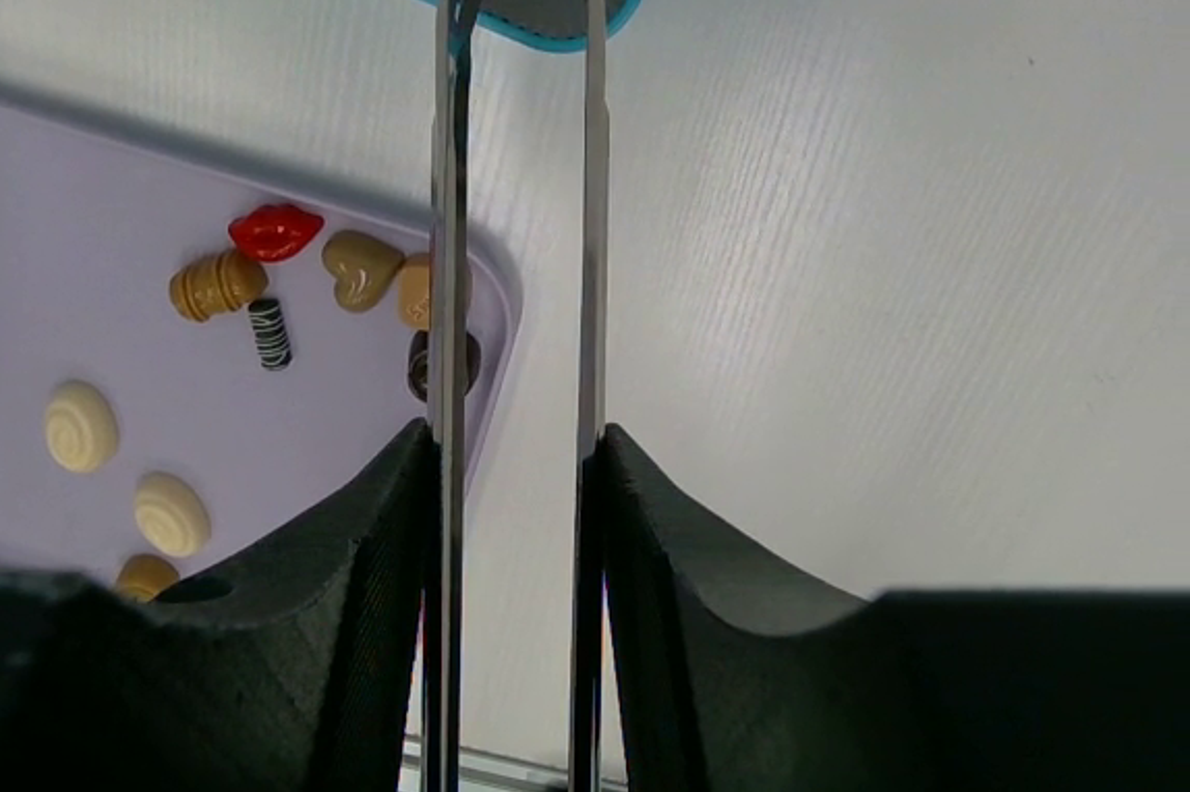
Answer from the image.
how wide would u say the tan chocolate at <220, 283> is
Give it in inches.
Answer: 0.8
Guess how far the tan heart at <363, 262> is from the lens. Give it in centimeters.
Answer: 28.4
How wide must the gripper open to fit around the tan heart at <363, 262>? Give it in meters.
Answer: 0.026
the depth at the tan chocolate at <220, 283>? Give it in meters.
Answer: 0.285
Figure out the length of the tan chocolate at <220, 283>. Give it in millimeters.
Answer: 33
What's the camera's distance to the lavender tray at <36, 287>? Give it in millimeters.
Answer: 305
